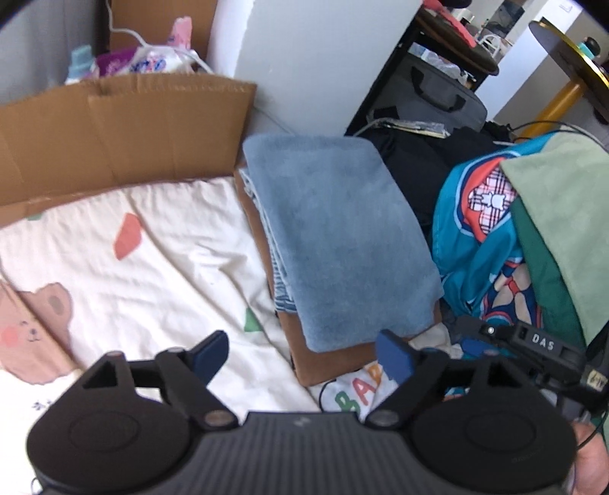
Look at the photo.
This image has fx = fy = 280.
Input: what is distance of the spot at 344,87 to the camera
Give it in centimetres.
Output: Around 34.3 cm.
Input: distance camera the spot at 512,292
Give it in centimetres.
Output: The depth is 37.4 cm.
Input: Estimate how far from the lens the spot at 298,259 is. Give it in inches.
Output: 12.3 in, roughly.
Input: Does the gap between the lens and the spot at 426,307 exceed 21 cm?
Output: Yes.
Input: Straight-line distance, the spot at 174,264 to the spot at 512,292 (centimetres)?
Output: That's roughly 56.0 cm.
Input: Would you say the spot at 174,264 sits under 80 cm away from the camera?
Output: Yes.
